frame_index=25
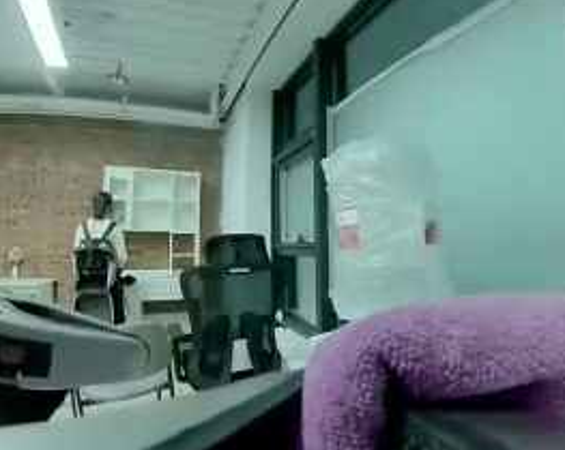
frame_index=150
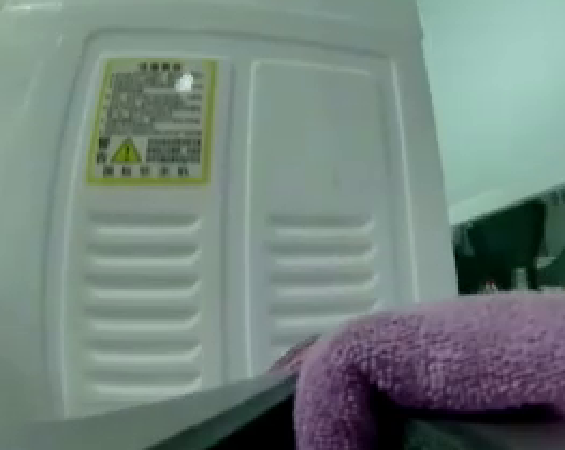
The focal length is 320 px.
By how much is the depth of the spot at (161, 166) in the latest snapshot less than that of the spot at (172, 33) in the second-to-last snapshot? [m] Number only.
2.33

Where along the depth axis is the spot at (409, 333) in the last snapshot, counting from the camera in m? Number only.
0.07

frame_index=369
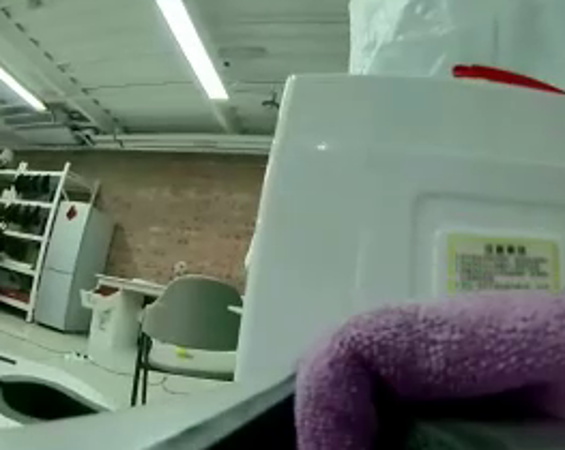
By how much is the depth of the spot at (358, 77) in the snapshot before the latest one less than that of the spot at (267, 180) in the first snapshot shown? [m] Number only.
2.74

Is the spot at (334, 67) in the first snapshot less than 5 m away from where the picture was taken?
Yes

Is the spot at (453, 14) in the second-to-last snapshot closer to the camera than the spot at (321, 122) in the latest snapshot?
No

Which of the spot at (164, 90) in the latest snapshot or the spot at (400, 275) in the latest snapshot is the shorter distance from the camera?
spot at (400, 275) in the latest snapshot

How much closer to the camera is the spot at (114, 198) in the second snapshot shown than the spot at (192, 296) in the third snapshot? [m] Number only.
1.01

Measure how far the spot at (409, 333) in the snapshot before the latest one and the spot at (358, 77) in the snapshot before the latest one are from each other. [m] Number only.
0.14

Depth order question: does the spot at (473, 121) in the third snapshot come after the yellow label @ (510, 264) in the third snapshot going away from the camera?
Yes

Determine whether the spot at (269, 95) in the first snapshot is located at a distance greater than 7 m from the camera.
No

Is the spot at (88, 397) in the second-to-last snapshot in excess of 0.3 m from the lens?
No

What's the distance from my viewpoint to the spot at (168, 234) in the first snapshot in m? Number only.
3.40

